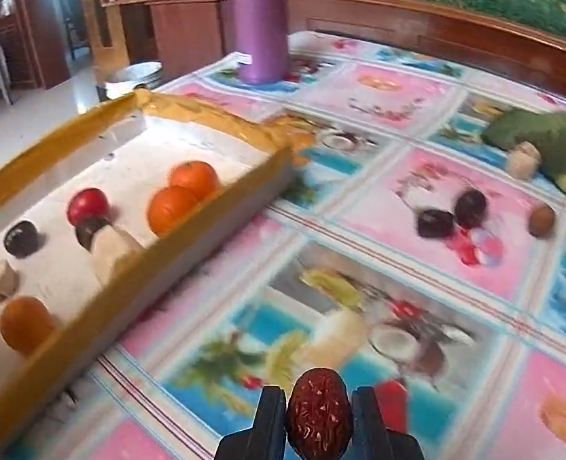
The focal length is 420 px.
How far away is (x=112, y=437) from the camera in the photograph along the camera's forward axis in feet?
0.544

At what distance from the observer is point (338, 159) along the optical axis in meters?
0.332

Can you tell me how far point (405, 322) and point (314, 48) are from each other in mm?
463

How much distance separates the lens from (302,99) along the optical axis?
16.95 inches

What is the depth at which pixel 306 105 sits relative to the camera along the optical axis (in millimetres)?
418

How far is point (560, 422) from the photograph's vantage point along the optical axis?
0.151 metres

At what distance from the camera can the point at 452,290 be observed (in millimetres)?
220

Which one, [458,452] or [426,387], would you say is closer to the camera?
[458,452]

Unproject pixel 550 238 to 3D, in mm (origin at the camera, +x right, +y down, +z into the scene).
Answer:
(187, 0, 250)

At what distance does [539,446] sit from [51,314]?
276mm

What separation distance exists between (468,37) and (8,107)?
3.607 meters

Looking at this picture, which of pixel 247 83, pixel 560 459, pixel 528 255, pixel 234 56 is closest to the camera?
pixel 560 459

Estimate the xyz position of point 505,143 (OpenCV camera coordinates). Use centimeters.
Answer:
(19.7, -8.4, 33.3)

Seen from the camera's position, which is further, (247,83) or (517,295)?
(247,83)

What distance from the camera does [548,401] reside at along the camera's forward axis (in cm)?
16.1

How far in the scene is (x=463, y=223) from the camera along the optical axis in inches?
10.21

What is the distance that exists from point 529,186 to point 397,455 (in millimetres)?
295

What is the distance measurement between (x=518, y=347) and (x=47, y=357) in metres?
0.235

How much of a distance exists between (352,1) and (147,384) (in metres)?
1.324

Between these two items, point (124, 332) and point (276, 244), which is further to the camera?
point (276, 244)

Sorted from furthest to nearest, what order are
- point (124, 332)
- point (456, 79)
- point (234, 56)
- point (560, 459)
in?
point (234, 56) > point (456, 79) > point (124, 332) > point (560, 459)

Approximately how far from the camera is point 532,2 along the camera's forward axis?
2.955 feet

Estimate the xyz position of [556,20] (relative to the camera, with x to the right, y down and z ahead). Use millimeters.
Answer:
(729, -617, 870)
